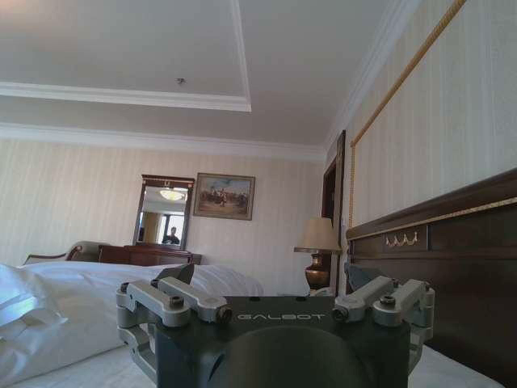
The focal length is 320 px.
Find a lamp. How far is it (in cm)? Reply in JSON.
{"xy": [318, 242], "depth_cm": 275.0}
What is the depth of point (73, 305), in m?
0.976
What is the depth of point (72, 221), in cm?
433.0
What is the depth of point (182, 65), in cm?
294.5
